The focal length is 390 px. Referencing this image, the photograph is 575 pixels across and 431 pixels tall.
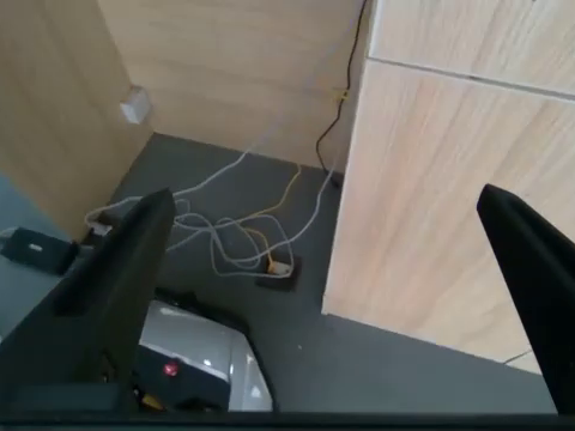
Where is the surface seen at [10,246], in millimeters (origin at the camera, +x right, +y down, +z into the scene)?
(-790, 88, 1164)

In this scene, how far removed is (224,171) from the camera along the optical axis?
1.285m

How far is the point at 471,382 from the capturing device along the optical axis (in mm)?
953

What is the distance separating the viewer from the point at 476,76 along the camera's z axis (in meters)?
0.326

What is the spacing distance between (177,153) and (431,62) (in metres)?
1.119

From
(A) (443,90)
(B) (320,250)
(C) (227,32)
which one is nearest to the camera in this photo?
(A) (443,90)

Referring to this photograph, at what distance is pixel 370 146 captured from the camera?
0.436 m

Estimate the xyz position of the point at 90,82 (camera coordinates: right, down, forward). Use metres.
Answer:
(-0.512, -0.350, 1.056)

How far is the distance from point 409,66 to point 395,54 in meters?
0.016

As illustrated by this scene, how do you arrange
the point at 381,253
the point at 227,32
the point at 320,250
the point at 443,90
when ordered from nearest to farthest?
the point at 443,90 < the point at 381,253 < the point at 227,32 < the point at 320,250

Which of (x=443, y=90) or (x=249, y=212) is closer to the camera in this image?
(x=443, y=90)

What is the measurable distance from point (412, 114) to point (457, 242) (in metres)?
0.244

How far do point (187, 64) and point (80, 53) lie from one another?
0.842ft

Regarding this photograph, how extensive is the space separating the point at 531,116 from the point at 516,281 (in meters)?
0.305

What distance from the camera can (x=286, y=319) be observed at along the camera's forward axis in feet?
3.486

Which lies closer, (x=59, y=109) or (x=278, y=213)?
(x=59, y=109)

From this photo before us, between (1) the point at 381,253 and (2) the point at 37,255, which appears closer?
(1) the point at 381,253

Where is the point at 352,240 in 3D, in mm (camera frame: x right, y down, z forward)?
(107, 39, 635)

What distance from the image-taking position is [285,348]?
102.8 centimetres

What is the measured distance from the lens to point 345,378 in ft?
3.216

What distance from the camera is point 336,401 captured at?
38.24 inches

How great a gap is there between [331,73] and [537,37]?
2.310 ft

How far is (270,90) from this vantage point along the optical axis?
41.82 inches
